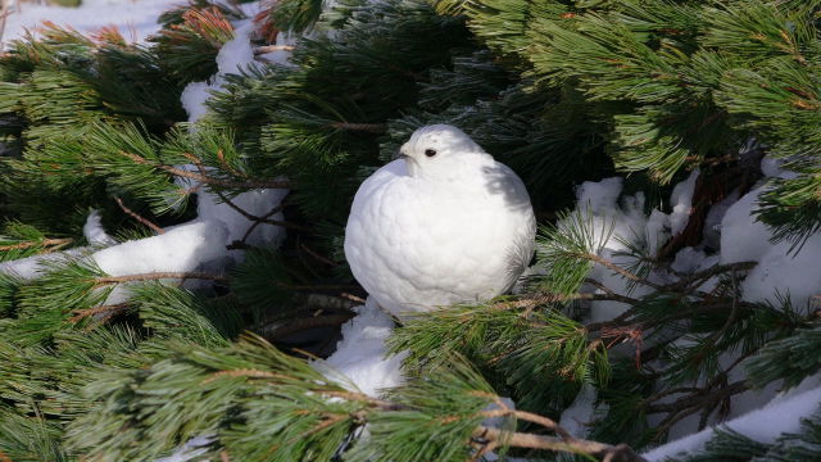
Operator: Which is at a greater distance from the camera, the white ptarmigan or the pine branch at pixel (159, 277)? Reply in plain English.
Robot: The pine branch is deeper.
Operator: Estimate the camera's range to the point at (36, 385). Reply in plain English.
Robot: Estimated at 1.38 m.
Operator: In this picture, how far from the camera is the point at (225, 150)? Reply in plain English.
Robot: The camera is 1.48 m from the point at (225, 150).
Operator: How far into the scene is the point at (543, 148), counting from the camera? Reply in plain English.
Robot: I'd estimate 1.35 m.
